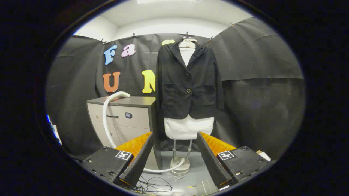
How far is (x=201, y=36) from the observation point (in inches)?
39.89

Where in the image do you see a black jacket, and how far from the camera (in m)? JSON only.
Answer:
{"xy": [188, 82], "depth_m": 0.515}

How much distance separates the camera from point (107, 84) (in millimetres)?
895

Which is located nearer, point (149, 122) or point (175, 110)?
point (149, 122)

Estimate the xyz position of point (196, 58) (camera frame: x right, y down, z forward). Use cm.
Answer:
(12.8, -30.9, 50.8)

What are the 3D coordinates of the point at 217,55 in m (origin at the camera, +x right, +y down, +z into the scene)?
(0.493, -0.601, 0.846)

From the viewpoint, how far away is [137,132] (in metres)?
0.446

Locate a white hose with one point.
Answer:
(105,120)

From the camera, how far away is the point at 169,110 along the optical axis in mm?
514

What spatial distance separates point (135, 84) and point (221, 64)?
103.2 centimetres

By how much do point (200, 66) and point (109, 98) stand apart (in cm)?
61.7

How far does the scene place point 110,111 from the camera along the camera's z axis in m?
0.416

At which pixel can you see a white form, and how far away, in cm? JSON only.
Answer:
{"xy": [189, 126], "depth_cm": 51.3}

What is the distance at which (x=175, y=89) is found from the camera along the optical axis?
1.699ft

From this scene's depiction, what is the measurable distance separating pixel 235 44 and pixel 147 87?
1105mm

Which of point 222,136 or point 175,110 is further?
point 222,136

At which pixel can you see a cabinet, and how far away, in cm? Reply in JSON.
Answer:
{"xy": [124, 120], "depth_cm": 43.0}

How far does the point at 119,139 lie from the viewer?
0.440 meters

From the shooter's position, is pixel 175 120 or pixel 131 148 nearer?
pixel 131 148

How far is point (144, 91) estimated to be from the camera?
0.981 meters
